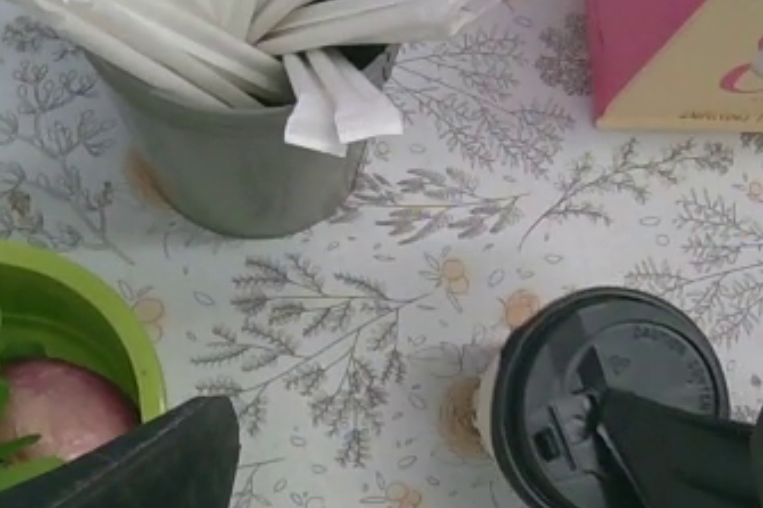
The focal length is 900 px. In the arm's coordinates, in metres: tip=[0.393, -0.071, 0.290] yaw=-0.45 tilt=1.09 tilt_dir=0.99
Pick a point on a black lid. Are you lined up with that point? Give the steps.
Black lid: pixel (600, 340)
Going straight down, the gripper lands at: (350, 465)
Offset right in the image ~ 0.074 m
Offset up in the image ~ 0.041 m
Image right, in the arm's axes = (cos(yaw), sin(yaw)) = (cos(-0.45), sin(-0.45)) = (0.900, -0.435)
Image up, in the arm's axes = (-sin(yaw), cos(yaw)) = (0.435, 0.900)
Move = offset right * image right + offset up * image up = 0.074 * (0.900, -0.435) + 0.041 * (0.435, 0.900) = (0.084, 0.005) m
New position = tip + move = (0.393, -0.071) + (0.084, 0.005) = (0.477, -0.066) m
Distance to move = sqrt(0.084**2 + 0.005**2) = 0.084 m
Lined up (within 0.02 m)? 0.084 >= 0.02, so no
